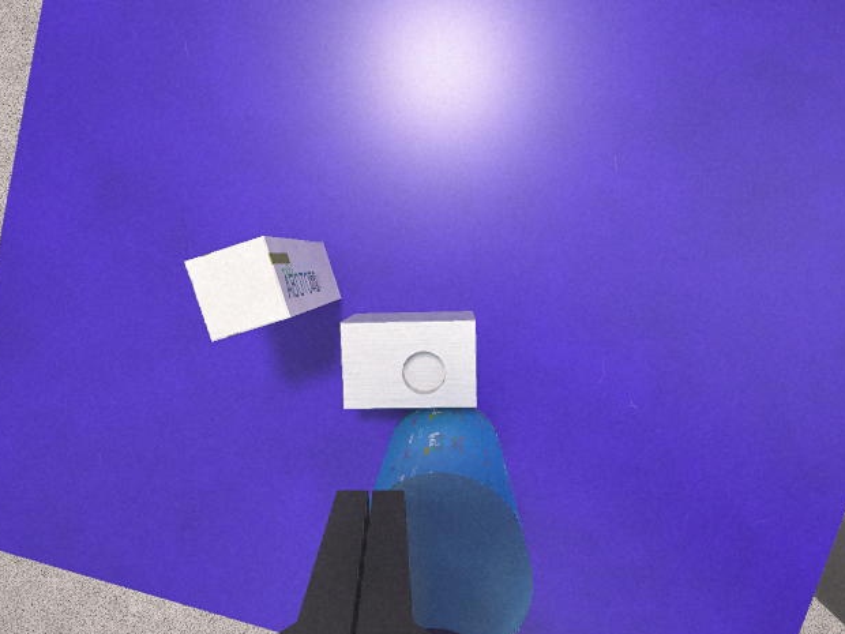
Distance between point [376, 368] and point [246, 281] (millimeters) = 90
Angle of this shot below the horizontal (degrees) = 84
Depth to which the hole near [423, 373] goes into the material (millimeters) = 10
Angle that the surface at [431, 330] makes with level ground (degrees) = 0
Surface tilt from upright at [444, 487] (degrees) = 1
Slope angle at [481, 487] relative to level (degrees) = 90
